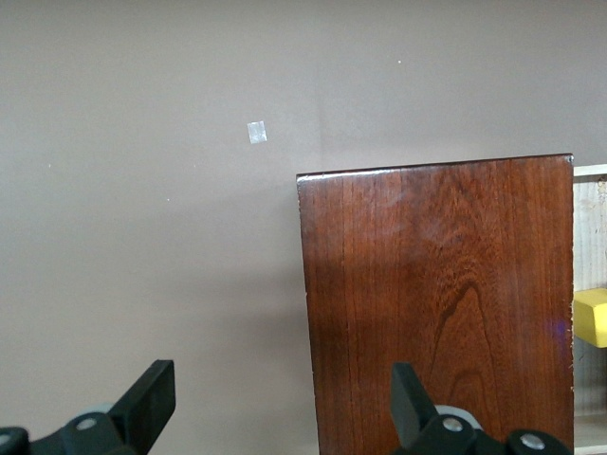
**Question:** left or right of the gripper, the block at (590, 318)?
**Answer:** right

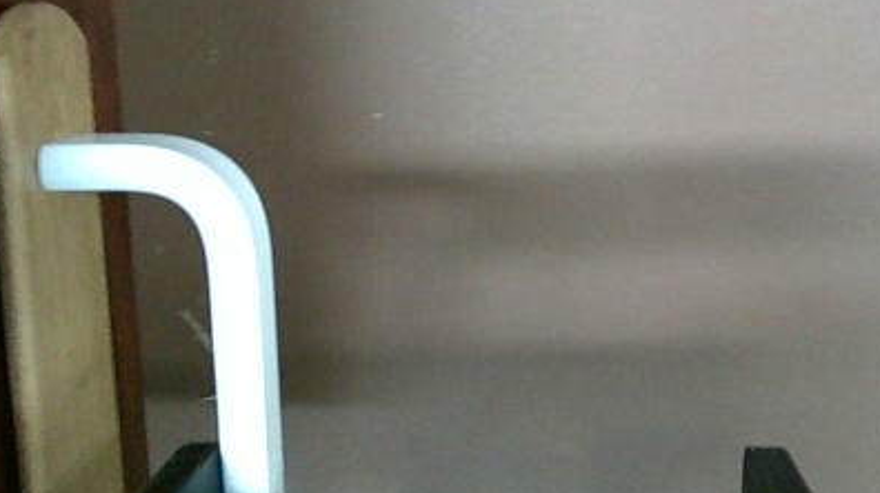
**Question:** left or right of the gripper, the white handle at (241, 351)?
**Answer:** left

